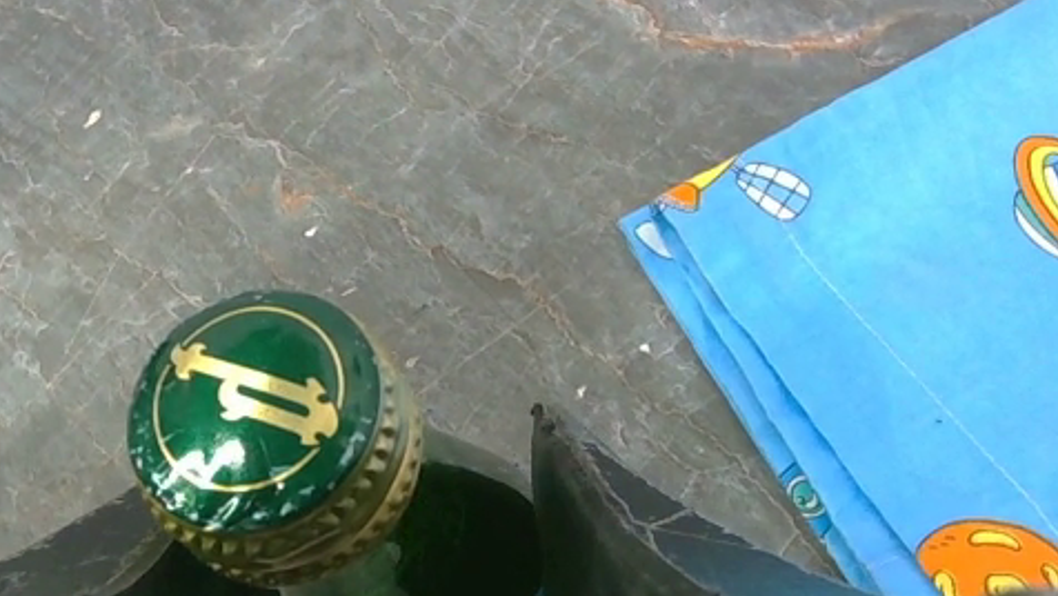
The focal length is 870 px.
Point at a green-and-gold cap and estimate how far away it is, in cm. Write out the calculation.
Location: (272, 428)
Opposite edges: (182, 323), (360, 552)
Size in pixels = sqrt((360 - 182)**2 + (552 - 323)**2) = 290 px
Real size ~ 3.2 cm
Depth = focal length * real size / size in pixels = 870 * 3.2 / 290 = 9.6 cm
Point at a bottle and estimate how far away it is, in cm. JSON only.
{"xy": [381, 539], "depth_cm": 9.7}
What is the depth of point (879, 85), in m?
0.270
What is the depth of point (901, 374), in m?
0.235
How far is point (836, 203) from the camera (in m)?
0.262
